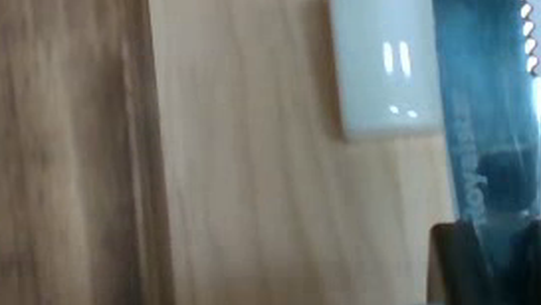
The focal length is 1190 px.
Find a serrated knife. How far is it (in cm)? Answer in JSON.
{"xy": [476, 34], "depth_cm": 19.3}
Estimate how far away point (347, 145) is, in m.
0.340
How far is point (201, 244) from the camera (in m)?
0.343
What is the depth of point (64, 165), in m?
0.240
